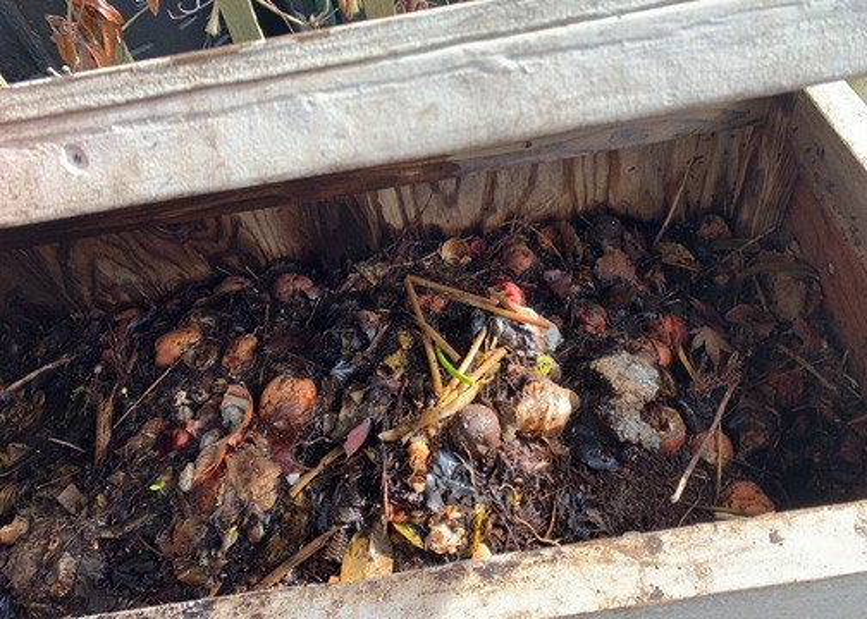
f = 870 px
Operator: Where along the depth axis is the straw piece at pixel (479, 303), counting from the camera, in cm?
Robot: About 91.5 cm.
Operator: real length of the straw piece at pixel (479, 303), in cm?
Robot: About 16.0 cm.
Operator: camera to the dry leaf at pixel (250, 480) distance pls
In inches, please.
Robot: About 33.3 in.
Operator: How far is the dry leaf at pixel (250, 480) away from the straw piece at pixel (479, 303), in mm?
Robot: About 294 mm.
